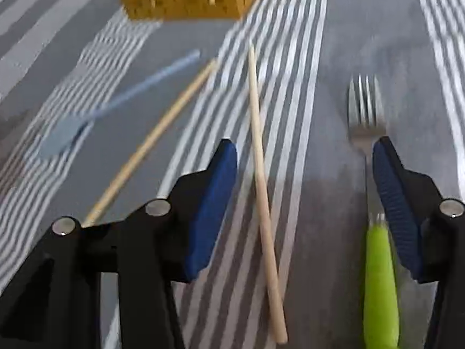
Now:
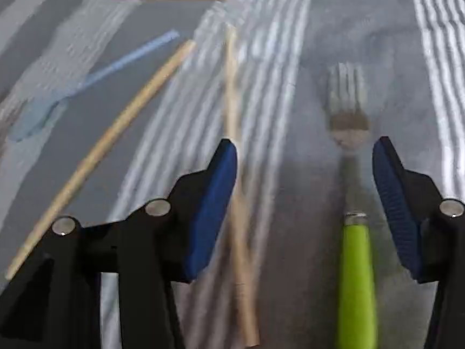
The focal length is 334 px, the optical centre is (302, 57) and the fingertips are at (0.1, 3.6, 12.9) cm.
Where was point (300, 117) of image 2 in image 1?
[321, 130]
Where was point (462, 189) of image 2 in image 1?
out of view
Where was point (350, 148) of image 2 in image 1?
[367, 156]
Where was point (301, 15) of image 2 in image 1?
[318, 33]
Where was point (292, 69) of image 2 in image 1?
[311, 85]
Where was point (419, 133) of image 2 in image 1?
[433, 141]
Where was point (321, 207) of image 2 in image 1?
[344, 213]
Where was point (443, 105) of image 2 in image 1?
[456, 113]
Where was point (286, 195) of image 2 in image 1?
[310, 203]
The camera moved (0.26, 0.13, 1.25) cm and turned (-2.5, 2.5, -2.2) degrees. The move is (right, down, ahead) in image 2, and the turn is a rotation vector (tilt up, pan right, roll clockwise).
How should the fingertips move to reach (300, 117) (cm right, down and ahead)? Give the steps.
Match in image 1: (321, 130)
Lens distortion: small
Without the rotation = (321, 130) rotated by (2.5, -2.5, 2.2) degrees = (304, 115)
Parallax in x = 304 - 300 = 4 px, too small to triangulate
Depth by eye ≈ 19.6 cm
Right of the camera = (x - centre x) · depth / focal length = (300 - 302) · 19.6 / 334 = -0.1 cm
Down from the camera = (y - centre y) · depth / focal length = (117 - 57) · 19.6 / 334 = 3.5 cm
Offset = (right, down, depth) - fingertips = (-0.1, 3.5, 19.6) - (0.1, 3.6, 12.9) = (-0.2, -0.1, 6.7) cm
Between the fingers? no
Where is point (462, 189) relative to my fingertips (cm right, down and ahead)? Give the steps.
Match in image 1: out of view, so can't triangulate
Depth by eye ≈ 15.1 cm
Right of the camera ≈ 8.4 cm
Down from the camera ≈ 6.9 cm
Offset = (right, down, depth) - fingertips = (8.4, 6.9, 15.1) - (0.1, 3.6, 12.9) = (8.3, 3.3, 2.2) cm
Between the fingers? no
